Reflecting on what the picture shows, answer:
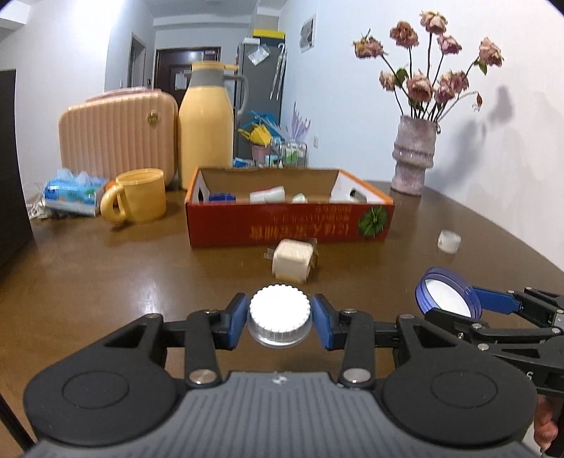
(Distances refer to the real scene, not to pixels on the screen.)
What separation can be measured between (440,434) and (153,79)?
16.499 ft

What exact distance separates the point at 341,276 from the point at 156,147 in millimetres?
470

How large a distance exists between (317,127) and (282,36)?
1.699 meters

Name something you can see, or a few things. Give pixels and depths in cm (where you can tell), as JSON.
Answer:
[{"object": "red cardboard box", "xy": [289, 226], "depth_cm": 37.4}, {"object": "white plug adapter", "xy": [294, 261], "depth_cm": 30.0}, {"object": "small white ring", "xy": [449, 241]}, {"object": "white ribbed cap", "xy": [279, 312], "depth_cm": 13.2}, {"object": "table", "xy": [106, 289], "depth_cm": 26.0}]

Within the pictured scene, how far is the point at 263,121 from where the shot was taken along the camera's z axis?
252.9cm

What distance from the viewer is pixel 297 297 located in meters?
0.140

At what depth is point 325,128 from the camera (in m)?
1.800

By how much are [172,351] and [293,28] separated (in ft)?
10.316

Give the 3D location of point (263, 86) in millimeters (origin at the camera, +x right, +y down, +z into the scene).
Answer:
(-203, -1735, 2720)

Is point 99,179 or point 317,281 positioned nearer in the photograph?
point 317,281

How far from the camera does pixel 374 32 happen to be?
1.042 metres

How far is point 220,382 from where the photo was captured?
58 mm

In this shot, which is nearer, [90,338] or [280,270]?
[90,338]

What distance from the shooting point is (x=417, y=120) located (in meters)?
0.623

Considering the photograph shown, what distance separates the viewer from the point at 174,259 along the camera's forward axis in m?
0.333

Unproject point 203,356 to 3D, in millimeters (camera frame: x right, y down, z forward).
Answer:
(-23, 36, 69)

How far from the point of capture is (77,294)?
241 millimetres

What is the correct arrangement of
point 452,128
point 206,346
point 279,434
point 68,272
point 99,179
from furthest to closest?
point 452,128
point 99,179
point 68,272
point 206,346
point 279,434
